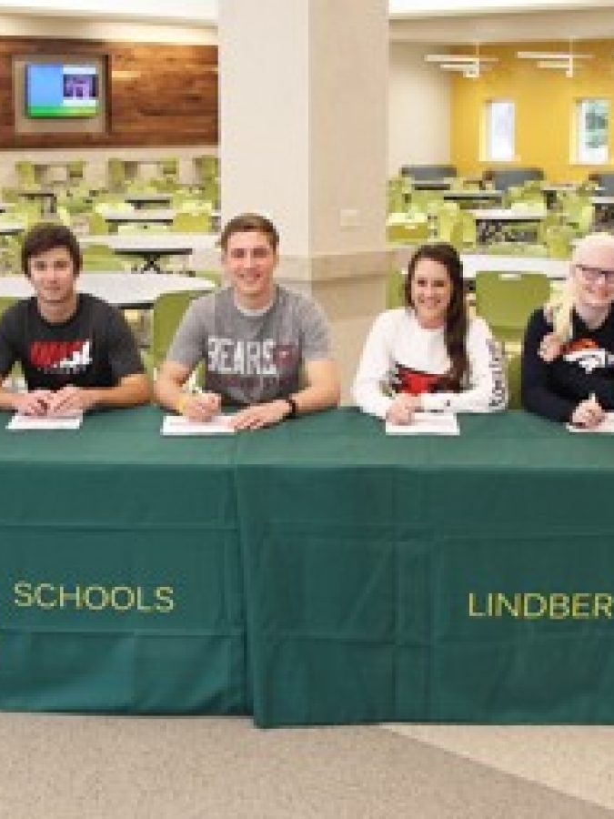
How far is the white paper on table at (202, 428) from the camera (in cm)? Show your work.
Opposite edges: (161, 427), (233, 426)
True size ≈ 20.0 cm
Apparent size = √((233 - 161)² + (427 - 426)²) = 72 px
Focal length ≈ 1450 px
Distance = focal length × true size / apparent size = 1450 × 20.0 / 72 = 402.8 cm
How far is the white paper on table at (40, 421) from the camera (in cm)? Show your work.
Opposite edges: (8, 422), (82, 421)
True size ≈ 21.0 cm
Apparent size = √((82 - 8)² + (422 - 421)²) = 74 px
Distance = focal length × true size / apparent size = 1450 × 21.0 / 74 = 411.5 cm
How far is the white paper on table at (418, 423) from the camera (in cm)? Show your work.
Opposite edges: (385, 423), (458, 424)
True size ≈ 20.3 cm
Apparent size = √((458 - 385)² + (424 - 423)²) = 73 px
Distance = focal length × true size / apparent size = 1450 × 20.3 / 73 = 403.2 cm
